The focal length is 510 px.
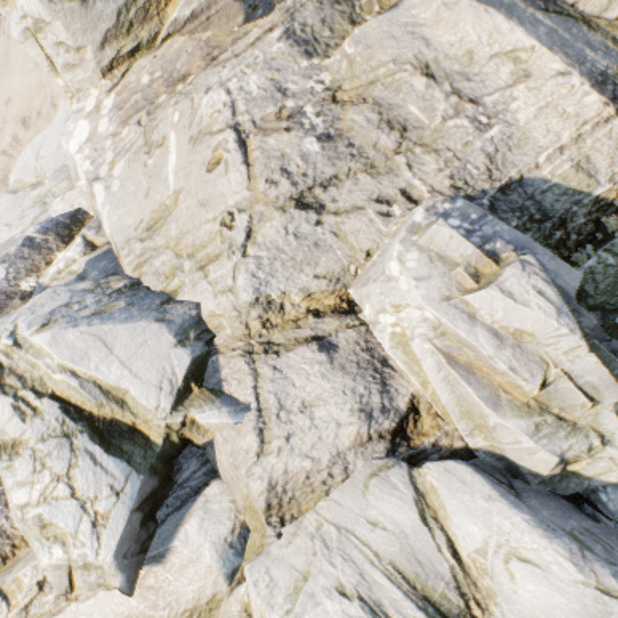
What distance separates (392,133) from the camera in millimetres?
9929

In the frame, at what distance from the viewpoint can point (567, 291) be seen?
7.54 m

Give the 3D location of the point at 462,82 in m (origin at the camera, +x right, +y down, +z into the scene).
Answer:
(2.70, -4.13, 9.73)

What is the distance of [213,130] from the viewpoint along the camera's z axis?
34.7 feet

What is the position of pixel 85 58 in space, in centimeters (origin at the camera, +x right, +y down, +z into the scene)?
(-589, -659, 1261)

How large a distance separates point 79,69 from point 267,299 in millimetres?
9280

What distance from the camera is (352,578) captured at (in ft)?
23.1

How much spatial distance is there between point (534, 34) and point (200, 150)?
6452mm

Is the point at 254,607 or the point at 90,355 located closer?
the point at 254,607

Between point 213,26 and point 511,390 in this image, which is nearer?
point 511,390

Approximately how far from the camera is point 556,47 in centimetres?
951

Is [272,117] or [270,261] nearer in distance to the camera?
[270,261]

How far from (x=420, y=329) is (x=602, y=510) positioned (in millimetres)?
3427

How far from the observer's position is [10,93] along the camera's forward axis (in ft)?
136

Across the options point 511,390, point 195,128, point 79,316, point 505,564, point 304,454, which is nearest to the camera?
point 505,564

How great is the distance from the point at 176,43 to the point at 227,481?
1071 centimetres

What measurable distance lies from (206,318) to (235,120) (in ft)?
14.0

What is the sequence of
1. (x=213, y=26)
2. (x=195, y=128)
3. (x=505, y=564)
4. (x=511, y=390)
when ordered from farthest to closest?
1. (x=213, y=26)
2. (x=195, y=128)
3. (x=511, y=390)
4. (x=505, y=564)

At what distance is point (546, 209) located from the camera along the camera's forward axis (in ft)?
29.9

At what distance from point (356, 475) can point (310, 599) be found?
1.81 metres

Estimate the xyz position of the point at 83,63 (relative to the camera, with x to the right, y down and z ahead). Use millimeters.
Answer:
(-6018, -6558, 12786)

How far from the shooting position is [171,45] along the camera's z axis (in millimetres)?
12634

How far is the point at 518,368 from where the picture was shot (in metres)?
7.11
